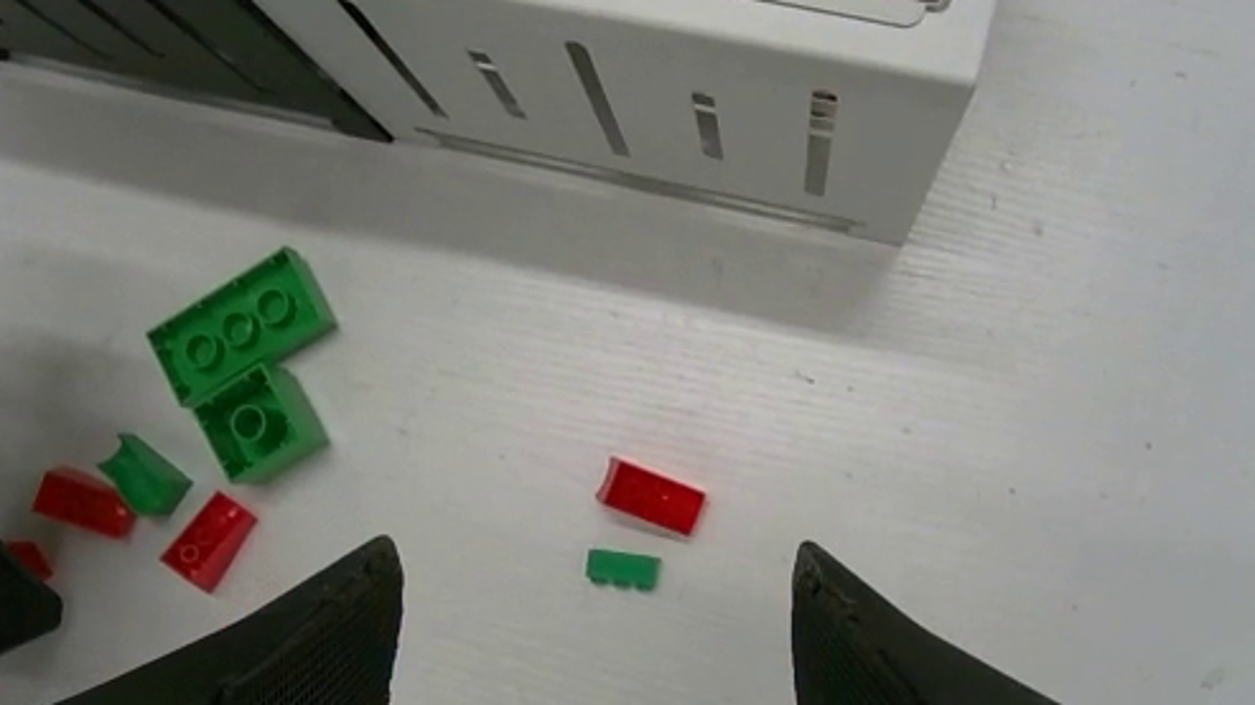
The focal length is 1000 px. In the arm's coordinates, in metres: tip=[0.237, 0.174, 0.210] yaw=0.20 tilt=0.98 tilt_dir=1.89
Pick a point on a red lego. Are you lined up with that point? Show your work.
Red lego: pixel (207, 548)
Spot straight below the gripper: (713, 550)
Error right in the picture: about -0.180 m
Error up in the picture: about -0.001 m
Picture right, in the arm's axes = (cos(yaw), sin(yaw)) = (cos(0.20), sin(0.20)) = (0.980, 0.199)
Picture up, in the arm's axes = (-sin(yaw), cos(yaw)) = (-0.199, 0.980)
Move = error right * picture right + error up * picture up = -0.180 * (0.980, 0.199) + (-0.001) * (-0.199, 0.980) = (-0.176, -0.037) m
Target = tip + move = (0.237, 0.174) + (-0.176, -0.037) = (0.061, 0.137) m
Distance to move = sqrt((-0.176)^2 + (-0.037)^2) = 0.180 m
Lined up (within 0.02 m)? 0.180 >= 0.02, so no
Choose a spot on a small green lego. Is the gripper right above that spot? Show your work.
Small green lego: pixel (143, 477)
Spot straight below the gripper: (713, 550)
Error right in the picture: about -0.207 m
Error up in the picture: about 0.025 m
Picture right, in the arm's axes = (cos(yaw), sin(yaw)) = (cos(0.20), sin(0.20)) = (0.980, 0.199)
Picture up, in the arm's axes = (-sin(yaw), cos(yaw)) = (-0.199, 0.980)
Move = error right * picture right + error up * picture up = -0.207 * (0.980, 0.199) + 0.025 * (-0.199, 0.980) = (-0.208, -0.017) m
Target = tip + move = (0.237, 0.174) + (-0.208, -0.017) = (0.029, 0.157) m
Distance to move = sqrt((-0.208)^2 + (-0.017)^2) = 0.209 m
Lined up (within 0.02 m)? 0.209 >= 0.02, so no
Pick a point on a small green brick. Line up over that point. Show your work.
Small green brick: pixel (258, 319)
Spot straight below the gripper: (713, 550)
Error right in the picture: about -0.167 m
Error up in the picture: about 0.083 m
Picture right, in the arm's axes = (cos(yaw), sin(yaw)) = (cos(0.20), sin(0.20)) = (0.980, 0.199)
Picture up, in the arm's axes = (-sin(yaw), cos(yaw)) = (-0.199, 0.980)
Move = error right * picture right + error up * picture up = -0.167 * (0.980, 0.199) + 0.083 * (-0.199, 0.980) = (-0.180, 0.048) m
Target = tip + move = (0.237, 0.174) + (-0.180, 0.048) = (0.057, 0.222) m
Distance to move = sqrt((-0.180)^2 + 0.048^2) = 0.186 m
Lined up already (within 0.02 m)? 0.186 >= 0.02, so no
